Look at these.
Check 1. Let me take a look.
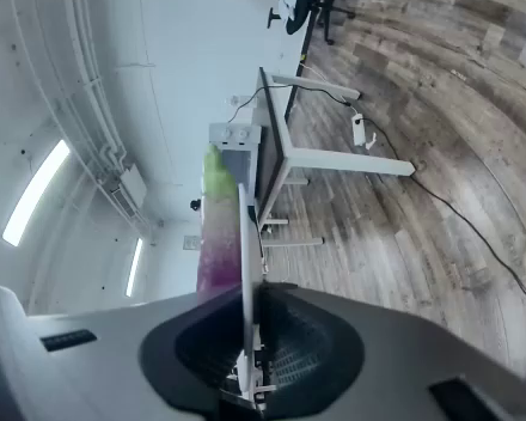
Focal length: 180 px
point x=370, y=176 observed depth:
1.1 meters
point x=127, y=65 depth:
1.6 meters
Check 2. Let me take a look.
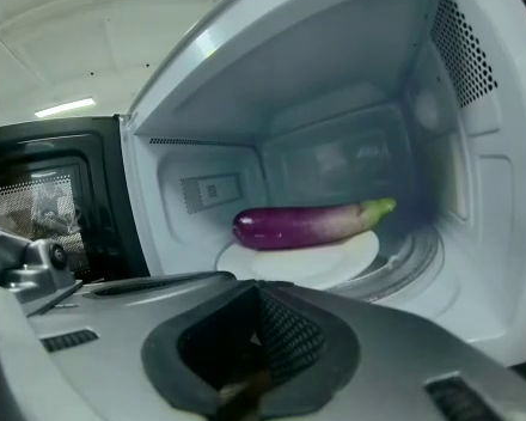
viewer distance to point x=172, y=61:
0.1 meters
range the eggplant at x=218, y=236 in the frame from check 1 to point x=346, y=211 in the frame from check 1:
1.4 meters
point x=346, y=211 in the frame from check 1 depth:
1.4 meters
